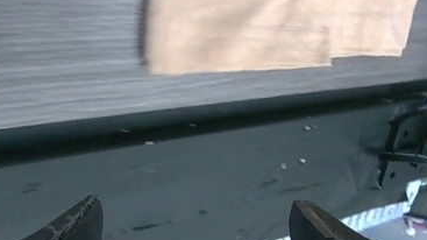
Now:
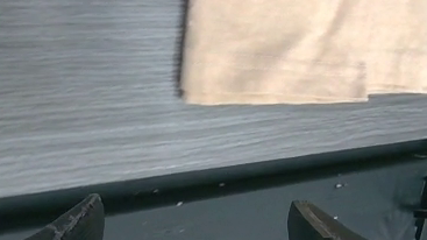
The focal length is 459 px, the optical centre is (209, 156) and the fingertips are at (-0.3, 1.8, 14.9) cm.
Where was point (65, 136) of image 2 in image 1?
[29, 70]
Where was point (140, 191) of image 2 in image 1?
[109, 130]
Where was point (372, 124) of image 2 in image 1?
[342, 66]
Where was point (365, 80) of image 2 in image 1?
[329, 46]
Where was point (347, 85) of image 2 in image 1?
[311, 51]
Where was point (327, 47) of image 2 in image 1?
[291, 12]
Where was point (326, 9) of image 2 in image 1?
out of view
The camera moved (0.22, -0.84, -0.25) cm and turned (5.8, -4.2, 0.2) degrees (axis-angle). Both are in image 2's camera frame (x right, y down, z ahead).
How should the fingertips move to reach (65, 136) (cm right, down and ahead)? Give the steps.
Match in image 1: (29, 70)
Lens distortion: small
Without the rotation = (29, 70) rotated by (-5.8, 4.2, -0.2) degrees = (69, 119)
Parallax in y = 119 - 136 = -17 px
Pixels from centre = 119 - 156 = -37 px
Depth = (focal length * move down - pixels from centre * move ahead) / parallax = (459 * (-0.84) - (-37) * (-0.25)) / (-17) = (-385.56 - 9.25) / (-17) = -394.81 / (-17) = 23.2 cm
Right of the camera = (x - centre x) * depth / focal length = (65 - 209) * 23.2 / 459 = -7.3 cm
Down from the camera = (y - centre y) * depth / focal length = (136 - 156) * 23.2 / 459 = -1.0 cm
Offset = (right, down, depth) - fingertips = (-7.3, -1.0, 23.2) - (-0.3, 1.8, 14.9) = (-7.0, -2.8, 8.3) cm
Would the fingertips close on that exact spot? no
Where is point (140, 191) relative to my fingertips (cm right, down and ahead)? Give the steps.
Match in image 1: (109, 130)
Lens distortion: small
Without the rotation = (109, 130) rotated by (-5.8, 4.2, -0.2) degrees = (144, 177)
Parallax in y = 177 - 191 = -14 px
Pixels from centre = 177 - 156 = 21 px
Depth = (focal length * move down - pixels from centre * move ahead) / parallax = (459 * (-0.84) - 21 * (-0.25)) / (-14) = (-385.56 - (-5.25)) / (-14) = -380.31 / (-14) = 27.2 cm
Right of the camera = (x - centre x) * depth / focal length = (140 - 209) * 27.2 / 459 = -4.1 cm
Down from the camera = (y - centre y) * depth / focal length = (191 - 156) * 27.2 / 459 = 2.1 cm
Offset = (right, down, depth) - fingertips = (-4.1, 2.1, 27.2) - (-0.3, 1.8, 14.9) = (-3.8, 0.3, 12.3) cm
Would the fingertips close on that exact spot? no
